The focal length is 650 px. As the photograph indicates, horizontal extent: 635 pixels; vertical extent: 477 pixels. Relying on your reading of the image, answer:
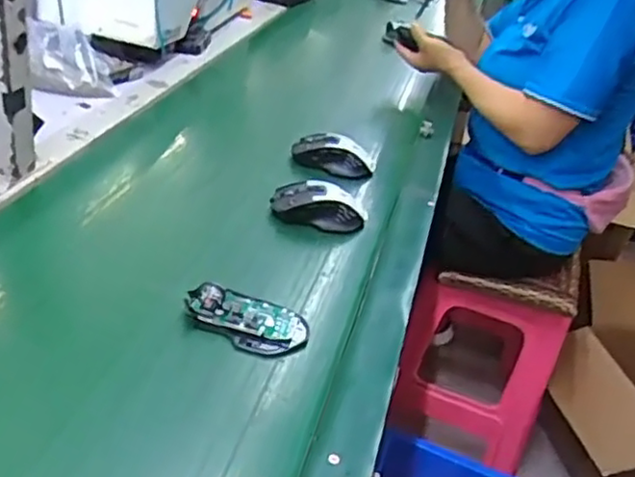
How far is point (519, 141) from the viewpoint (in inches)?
43.67

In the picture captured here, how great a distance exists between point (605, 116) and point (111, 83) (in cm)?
77.5

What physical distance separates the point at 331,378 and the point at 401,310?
136 mm

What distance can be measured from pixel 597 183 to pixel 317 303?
701 millimetres

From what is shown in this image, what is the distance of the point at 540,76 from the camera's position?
106.2cm

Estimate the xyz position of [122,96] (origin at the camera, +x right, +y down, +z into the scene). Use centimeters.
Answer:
(-30.0, -21.7, 100.0)

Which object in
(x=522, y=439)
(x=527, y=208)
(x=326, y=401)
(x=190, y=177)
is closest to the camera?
(x=326, y=401)

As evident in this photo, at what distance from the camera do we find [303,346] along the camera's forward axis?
1.958 feet

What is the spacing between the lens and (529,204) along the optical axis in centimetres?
116.1

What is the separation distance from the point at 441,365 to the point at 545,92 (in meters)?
0.96

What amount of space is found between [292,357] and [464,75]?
0.77 meters

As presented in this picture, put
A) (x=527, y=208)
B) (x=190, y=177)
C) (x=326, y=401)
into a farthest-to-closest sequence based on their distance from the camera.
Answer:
(x=527, y=208) → (x=190, y=177) → (x=326, y=401)

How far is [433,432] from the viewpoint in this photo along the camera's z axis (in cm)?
142.2

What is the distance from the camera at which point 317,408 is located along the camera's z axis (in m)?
0.54

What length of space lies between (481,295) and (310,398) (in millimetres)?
782

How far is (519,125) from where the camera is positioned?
1.09m

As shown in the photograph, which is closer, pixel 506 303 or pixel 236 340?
pixel 236 340

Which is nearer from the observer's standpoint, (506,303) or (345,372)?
(345,372)

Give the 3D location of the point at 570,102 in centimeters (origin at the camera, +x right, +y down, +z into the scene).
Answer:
(38.9, -20.8, 104.7)

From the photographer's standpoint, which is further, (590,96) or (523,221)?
(523,221)

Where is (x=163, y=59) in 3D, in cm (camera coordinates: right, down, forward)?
(-26.7, -30.8, 113.1)

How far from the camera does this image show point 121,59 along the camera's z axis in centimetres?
110.5

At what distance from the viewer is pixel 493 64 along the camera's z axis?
3.774ft
